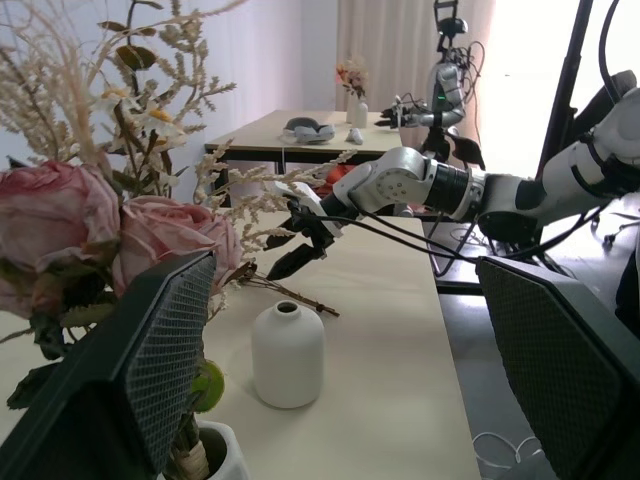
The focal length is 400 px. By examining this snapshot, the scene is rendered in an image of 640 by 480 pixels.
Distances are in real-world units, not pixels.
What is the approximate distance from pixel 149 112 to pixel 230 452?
0.561 feet

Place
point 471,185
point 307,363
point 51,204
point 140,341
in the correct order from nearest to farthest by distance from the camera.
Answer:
1. point 140,341
2. point 51,204
3. point 307,363
4. point 471,185

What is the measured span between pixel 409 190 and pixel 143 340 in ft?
1.50

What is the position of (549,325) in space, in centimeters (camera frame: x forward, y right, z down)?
(7.1, 4.2, 1.5)

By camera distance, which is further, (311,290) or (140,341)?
(311,290)

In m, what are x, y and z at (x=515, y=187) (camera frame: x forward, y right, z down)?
(0.457, 0.231, -0.065)

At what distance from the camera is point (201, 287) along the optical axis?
0.09 meters

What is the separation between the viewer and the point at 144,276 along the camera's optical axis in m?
0.08

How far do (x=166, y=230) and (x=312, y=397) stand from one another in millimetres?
301

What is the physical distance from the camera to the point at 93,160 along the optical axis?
0.16 metres

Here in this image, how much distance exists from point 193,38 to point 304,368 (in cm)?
29.0

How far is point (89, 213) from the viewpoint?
0.399ft

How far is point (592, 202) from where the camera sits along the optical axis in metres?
0.40

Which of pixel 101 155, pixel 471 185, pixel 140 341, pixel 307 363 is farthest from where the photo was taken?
pixel 471 185

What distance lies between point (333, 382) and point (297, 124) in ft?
3.91

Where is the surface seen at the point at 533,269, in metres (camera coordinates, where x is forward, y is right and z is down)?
(0.084, 0.047, 0.006)

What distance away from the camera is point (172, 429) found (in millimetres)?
75

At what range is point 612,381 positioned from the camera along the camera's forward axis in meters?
0.06

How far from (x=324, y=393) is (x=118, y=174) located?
1.077ft

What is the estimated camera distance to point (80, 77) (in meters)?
0.15

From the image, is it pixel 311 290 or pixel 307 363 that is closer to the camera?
pixel 307 363

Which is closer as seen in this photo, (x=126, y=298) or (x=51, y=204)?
(x=126, y=298)

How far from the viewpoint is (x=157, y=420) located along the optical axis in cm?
6.8
